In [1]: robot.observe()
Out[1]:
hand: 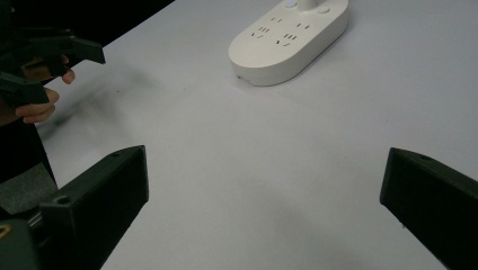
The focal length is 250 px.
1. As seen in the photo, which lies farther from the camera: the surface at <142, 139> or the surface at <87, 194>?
surface at <142, 139>
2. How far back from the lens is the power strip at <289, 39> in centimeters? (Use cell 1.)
28.7
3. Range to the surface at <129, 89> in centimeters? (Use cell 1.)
38.6
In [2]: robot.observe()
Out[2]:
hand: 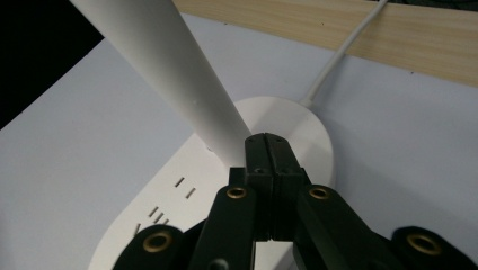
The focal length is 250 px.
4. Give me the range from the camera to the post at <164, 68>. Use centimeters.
7.8
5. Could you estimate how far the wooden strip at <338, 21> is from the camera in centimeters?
25.2
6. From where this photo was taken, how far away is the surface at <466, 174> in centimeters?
13.2
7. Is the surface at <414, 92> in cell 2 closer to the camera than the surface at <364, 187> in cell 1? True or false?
True
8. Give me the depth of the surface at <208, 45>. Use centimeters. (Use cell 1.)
39.4
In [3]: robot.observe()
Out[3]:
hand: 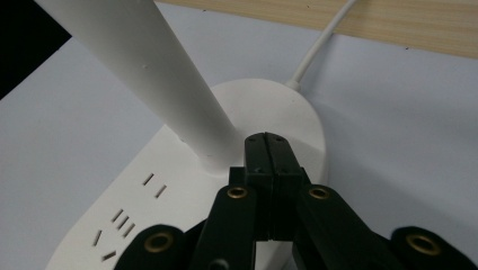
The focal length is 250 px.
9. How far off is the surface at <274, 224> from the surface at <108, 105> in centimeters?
22.4
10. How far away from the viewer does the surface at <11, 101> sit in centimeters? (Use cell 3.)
32.6
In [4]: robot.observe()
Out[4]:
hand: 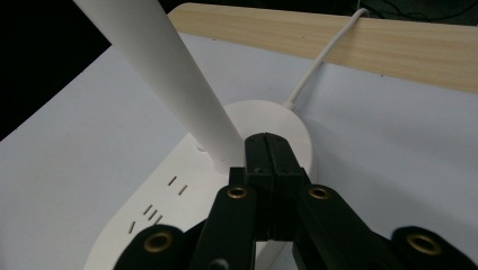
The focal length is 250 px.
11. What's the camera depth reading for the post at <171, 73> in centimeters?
9.7
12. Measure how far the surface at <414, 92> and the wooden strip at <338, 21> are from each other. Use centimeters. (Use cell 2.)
12.5
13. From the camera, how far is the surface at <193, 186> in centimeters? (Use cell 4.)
16.0
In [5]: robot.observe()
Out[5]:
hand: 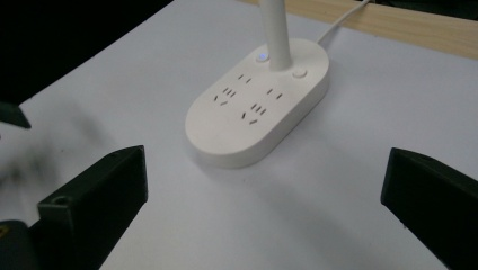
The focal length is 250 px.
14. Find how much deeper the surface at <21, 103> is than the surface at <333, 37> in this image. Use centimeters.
14.4
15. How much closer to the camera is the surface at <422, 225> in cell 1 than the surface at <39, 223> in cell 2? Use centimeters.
15.5
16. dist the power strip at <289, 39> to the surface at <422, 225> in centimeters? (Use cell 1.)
25.3
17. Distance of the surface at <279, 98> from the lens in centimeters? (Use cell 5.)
24.2
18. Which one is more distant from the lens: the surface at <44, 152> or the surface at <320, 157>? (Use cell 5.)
surface at <44, 152>
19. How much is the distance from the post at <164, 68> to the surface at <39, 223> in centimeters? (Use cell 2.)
24.8
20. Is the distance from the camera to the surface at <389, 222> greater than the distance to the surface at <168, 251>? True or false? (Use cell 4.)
True
